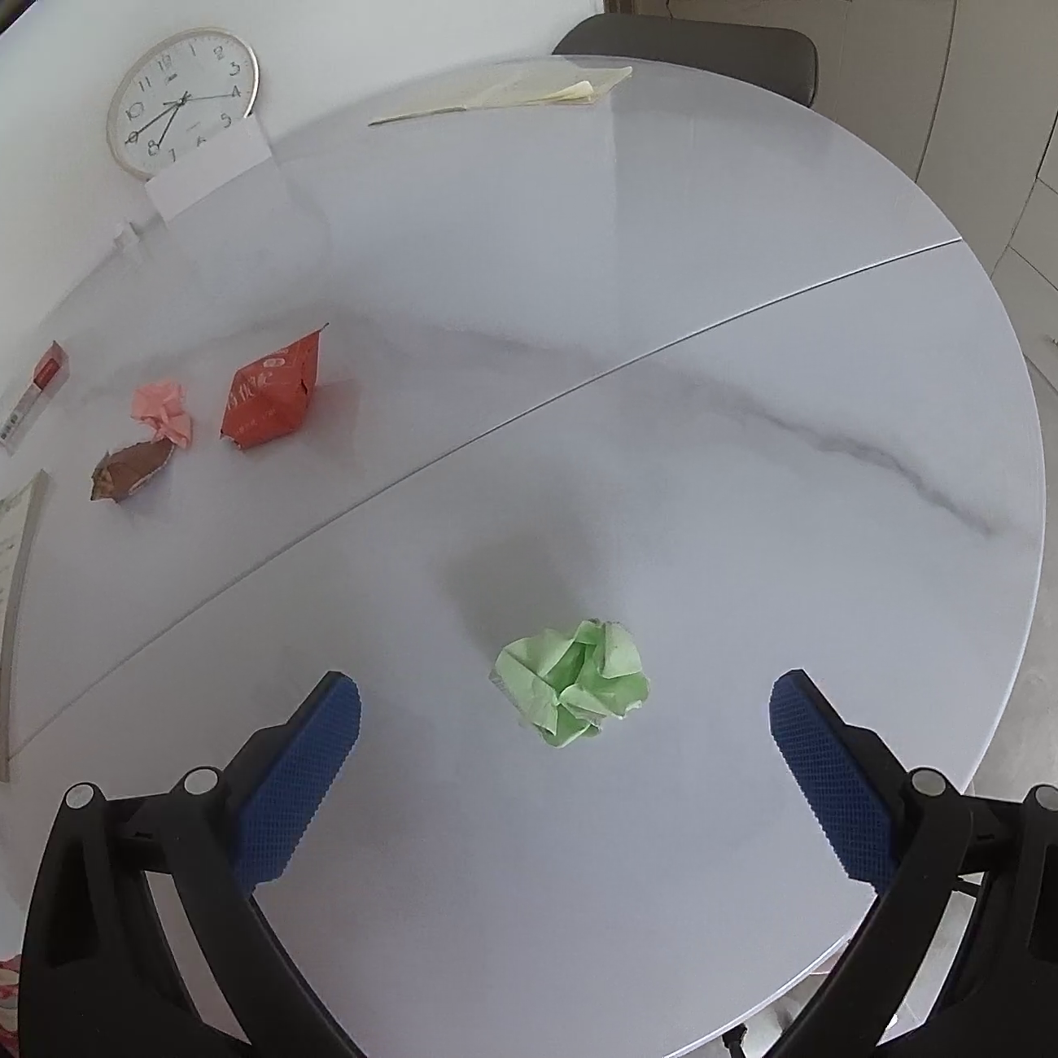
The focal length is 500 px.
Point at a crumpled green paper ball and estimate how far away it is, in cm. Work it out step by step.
Position in the image: (575, 690)
Endpoints: (511, 703), (640, 659)
Apparent size = √((640 − 511)² + (703 − 659)²) = 136 px
Actual size ≈ 3.8 cm
Distance = focal length × actual size / apparent size = 500 × 3.8 / 136 = 14.0 cm
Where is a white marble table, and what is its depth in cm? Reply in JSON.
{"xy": [647, 326], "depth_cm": 22.0}
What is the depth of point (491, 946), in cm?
12.1
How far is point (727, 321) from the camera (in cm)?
22.0
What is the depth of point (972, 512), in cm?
16.5
